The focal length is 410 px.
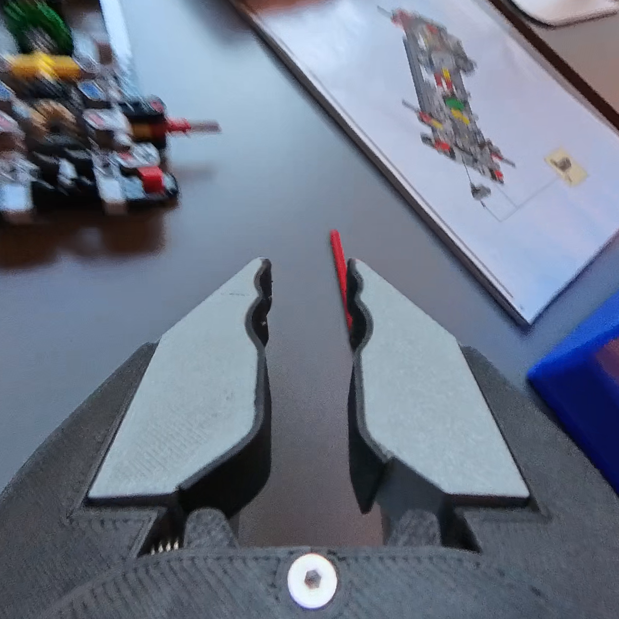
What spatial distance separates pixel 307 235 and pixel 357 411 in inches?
5.31

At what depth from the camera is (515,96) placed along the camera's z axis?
28.7cm

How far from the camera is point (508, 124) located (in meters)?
0.273

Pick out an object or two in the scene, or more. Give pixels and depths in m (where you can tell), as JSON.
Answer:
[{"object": "thin red axle", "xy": [340, 274]}, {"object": "brick vehicle chassis", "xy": [47, 112], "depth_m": 0.163}, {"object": "open instruction booklet", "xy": [480, 92], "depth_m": 0.278}]

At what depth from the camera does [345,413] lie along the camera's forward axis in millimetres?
170

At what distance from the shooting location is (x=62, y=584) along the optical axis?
0.053m

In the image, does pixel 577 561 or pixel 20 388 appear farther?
pixel 20 388

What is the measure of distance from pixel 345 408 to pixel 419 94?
0.682 feet

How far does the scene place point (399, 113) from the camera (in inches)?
9.71

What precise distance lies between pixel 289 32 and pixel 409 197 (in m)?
0.131

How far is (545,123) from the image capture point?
0.933ft

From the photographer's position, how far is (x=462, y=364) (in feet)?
0.292

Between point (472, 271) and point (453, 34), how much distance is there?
0.198 m

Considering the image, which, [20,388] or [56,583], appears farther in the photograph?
[20,388]

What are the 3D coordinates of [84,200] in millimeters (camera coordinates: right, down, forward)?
(-90, -44, 163)

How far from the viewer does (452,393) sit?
8.2cm

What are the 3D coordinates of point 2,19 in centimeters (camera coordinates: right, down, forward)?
(-14.8, -14.1, 19.5)
